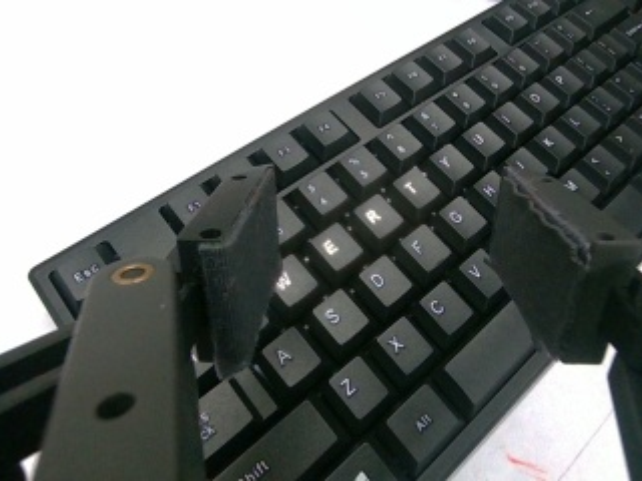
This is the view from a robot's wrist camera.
[INFO] the keyboard at column 452, row 129–the spot at pixel column 209, row 25 distance: 13.4 cm
[INFO] the spot at pixel column 510, row 177–the spot at pixel column 532, row 227 distance: 1.7 cm
[INFO] the spot at pixel column 584, row 41–the spot at pixel column 213, row 147 distance: 18.0 cm
[INFO] the spot at pixel column 187, row 271–the spot at pixel column 263, row 219 distance: 2.5 cm
[INFO] distance to the keyboard at column 452, row 129 minus distance to the spot at pixel column 187, row 271: 8.9 cm
[INFO] the spot at pixel column 510, row 177 camera distance: 9.9 cm
